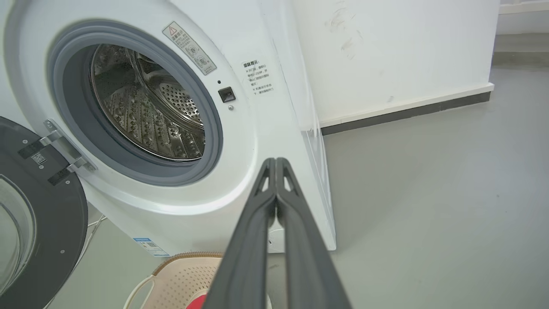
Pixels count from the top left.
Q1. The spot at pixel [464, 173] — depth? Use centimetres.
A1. 60.9 cm

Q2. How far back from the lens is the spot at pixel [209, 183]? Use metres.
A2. 0.473 m

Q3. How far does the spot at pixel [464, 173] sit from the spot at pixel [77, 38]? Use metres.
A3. 0.953 m

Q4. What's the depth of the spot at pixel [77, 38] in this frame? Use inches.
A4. 12.3 in

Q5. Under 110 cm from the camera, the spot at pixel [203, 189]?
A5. yes

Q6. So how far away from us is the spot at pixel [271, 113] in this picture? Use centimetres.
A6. 32.7 cm

